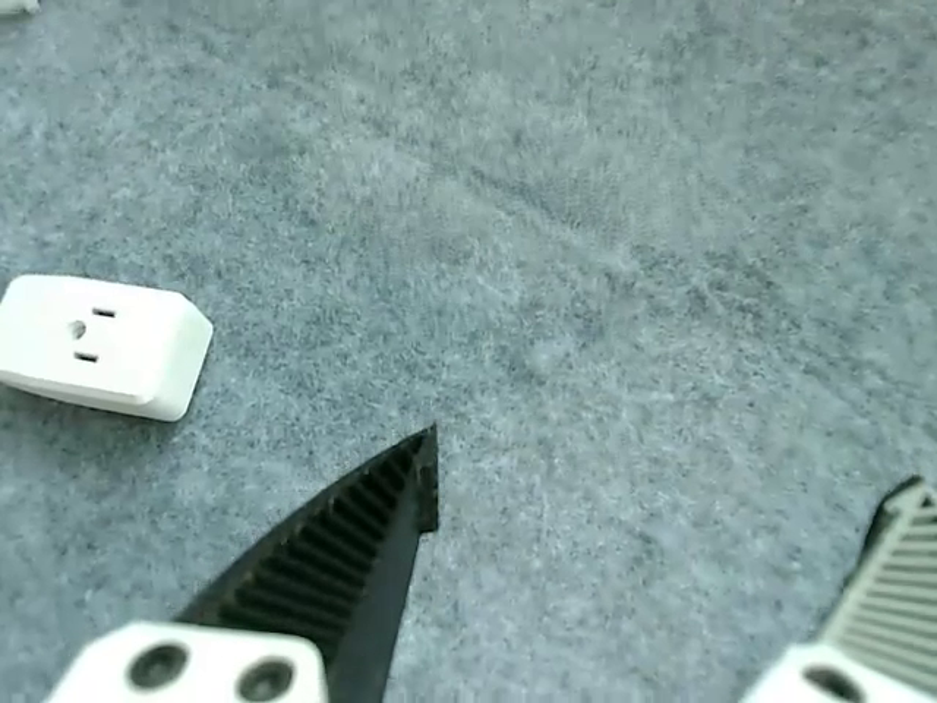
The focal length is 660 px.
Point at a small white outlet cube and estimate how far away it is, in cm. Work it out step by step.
Pixel: (101, 344)
Opposite edges: (91, 406), (111, 284)
Span in the image = sqrt((111 - 91)^2 + (406 - 284)^2) = 124 px
Physical span: about 3.0 cm
Distance from the camera = focal length * physical span / span in the image = 660 * 3.0 / 124 = 16.0 cm
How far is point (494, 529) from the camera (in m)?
0.17
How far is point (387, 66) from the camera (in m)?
0.20
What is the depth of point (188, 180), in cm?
19.0
